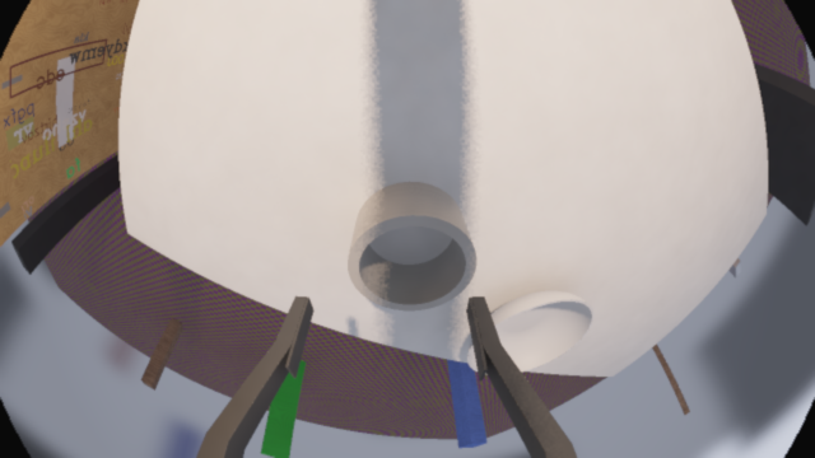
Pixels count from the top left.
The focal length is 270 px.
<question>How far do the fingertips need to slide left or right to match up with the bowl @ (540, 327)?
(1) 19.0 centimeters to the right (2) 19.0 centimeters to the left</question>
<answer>(1)</answer>
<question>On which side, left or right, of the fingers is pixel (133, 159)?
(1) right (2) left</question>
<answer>(2)</answer>
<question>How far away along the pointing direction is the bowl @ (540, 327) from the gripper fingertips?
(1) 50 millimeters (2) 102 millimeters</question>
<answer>(2)</answer>
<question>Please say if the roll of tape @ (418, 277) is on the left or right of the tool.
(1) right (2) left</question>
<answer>(1)</answer>
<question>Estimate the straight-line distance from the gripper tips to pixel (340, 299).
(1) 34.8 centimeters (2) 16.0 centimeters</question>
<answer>(2)</answer>
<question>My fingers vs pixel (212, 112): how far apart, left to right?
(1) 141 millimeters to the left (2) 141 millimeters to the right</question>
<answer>(1)</answer>
